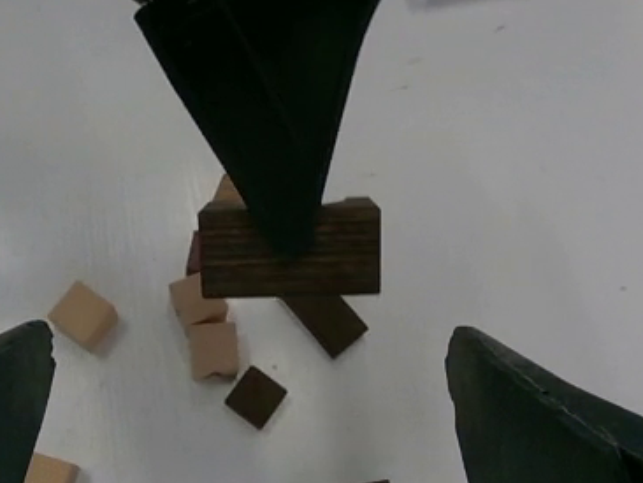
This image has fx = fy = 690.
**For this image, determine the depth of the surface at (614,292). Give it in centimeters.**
~52.4 cm

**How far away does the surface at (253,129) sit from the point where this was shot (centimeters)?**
~21.2 cm

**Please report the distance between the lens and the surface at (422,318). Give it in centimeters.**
~49.0 cm

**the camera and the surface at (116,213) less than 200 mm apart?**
No

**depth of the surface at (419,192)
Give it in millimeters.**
~525 mm

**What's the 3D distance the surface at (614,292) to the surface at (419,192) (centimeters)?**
~16.1 cm

